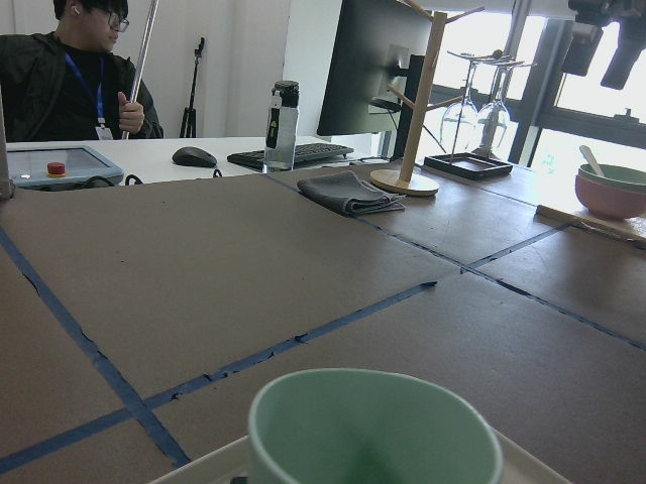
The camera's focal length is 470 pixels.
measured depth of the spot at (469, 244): 63.2 centimeters
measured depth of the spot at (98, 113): 153.5 centimeters
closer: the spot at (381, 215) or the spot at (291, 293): the spot at (291, 293)
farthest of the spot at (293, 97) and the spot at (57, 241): the spot at (293, 97)
